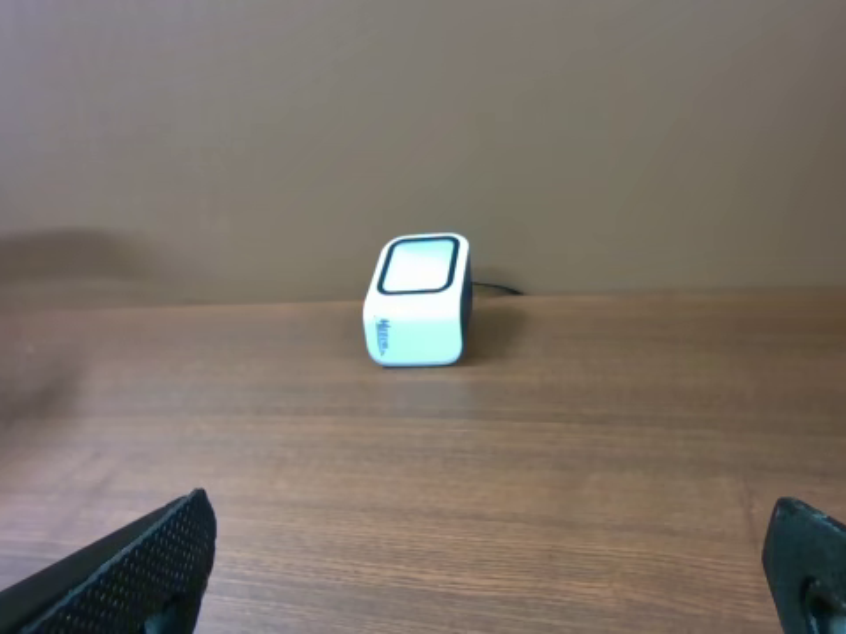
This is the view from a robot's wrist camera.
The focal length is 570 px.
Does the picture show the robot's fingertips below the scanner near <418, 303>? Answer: yes
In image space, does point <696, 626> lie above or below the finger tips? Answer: below
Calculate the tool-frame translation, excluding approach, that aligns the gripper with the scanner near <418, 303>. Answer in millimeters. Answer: left: 66; down: 130
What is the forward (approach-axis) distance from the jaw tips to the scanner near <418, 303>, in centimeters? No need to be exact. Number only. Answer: 39
